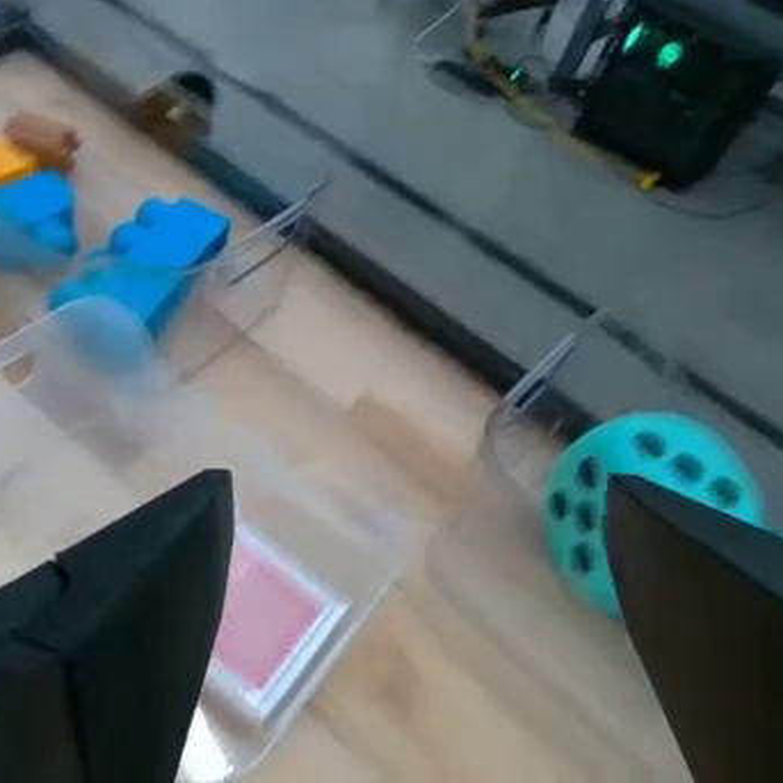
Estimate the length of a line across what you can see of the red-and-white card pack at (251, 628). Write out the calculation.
Actual size ≈ 7.2 cm
Opposite edges: (210, 689), (296, 565)
Apparent size = √((296 − 210)² + (689 − 565)²) = 151 px
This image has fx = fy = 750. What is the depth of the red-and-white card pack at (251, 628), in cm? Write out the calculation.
Distance = focal length × actual size ÷ apparent size = 750 × 7.2 ÷ 151 = 35.8 cm
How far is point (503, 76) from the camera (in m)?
2.923
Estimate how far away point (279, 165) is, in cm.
57.5
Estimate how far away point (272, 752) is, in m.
0.323
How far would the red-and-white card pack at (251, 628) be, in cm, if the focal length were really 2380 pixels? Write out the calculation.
Distance = focal length × actual size ÷ apparent size = 2380 × 7.2 ÷ 151 = 113.5 cm
